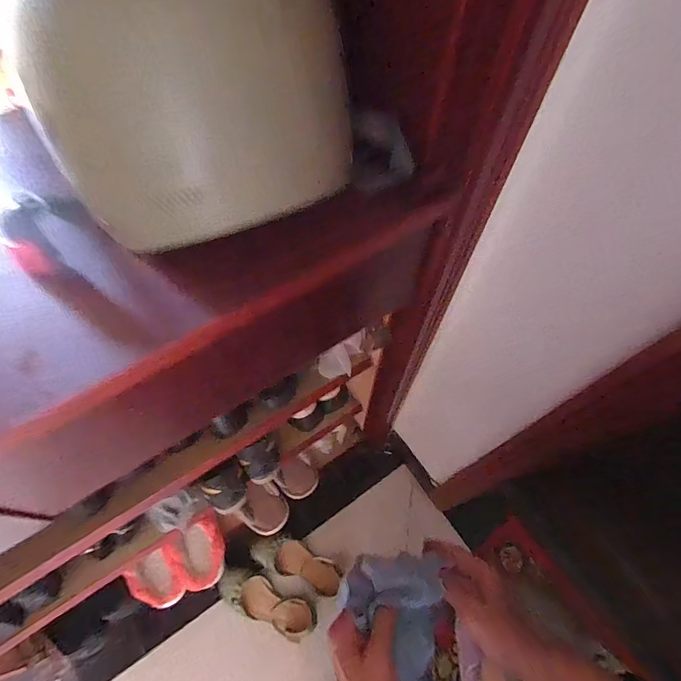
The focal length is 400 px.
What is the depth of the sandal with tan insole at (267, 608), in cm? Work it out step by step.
Opposite edges: (221, 576), (313, 629)
True span ≈ 24.7 cm
Span in the image = √((313 − 221)² + (629 − 576)²) = 106 px
Depth = focal length × true span / span in the image = 400 × 24.7 / 106 = 93.2 cm
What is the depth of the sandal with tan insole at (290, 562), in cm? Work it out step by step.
Opposite edges: (252, 544), (340, 582)
True span ≈ 23.7 cm
Span in the image = √((340 − 252)² + (582 − 544)²) = 96 px
Depth = focal length × true span / span in the image = 400 × 23.7 / 96 = 98.8 cm
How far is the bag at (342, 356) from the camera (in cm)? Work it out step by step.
Opposite edges: (317, 367), (365, 339)
True span ≈ 8.4 cm
Span in the image = √((365 − 317)² + (367 − 339)²) = 56 px
Depth = focal length × true span / span in the image = 400 × 8.4 / 56 = 60.0 cm
